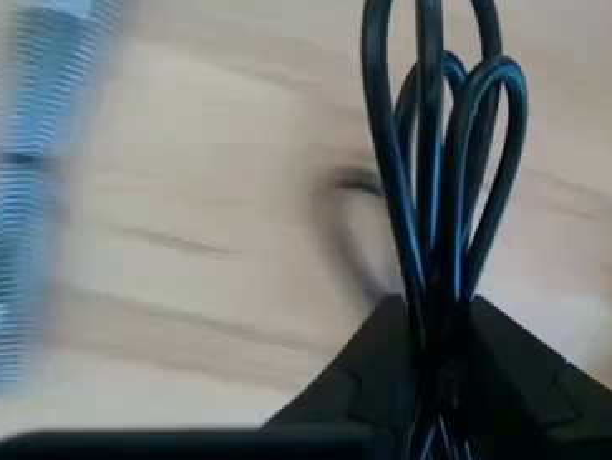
### i need the depth for the spot at <566, 259>
0.24 meters

### I need to know which is nearer the camera, the spot at <329, 387> or the spot at <160, 180>.
The spot at <329, 387>

### What depth would a depth sensor at the camera report for the spot at <359, 401>?
0.06 meters

### What is the depth value of the spot at <126, 376>?
0.22 meters

### What depth does the camera see the spot at <490, 279> at?
0.23 meters

### Tell me the distance between the camera and the spot at <559, 143>.
0.22 meters

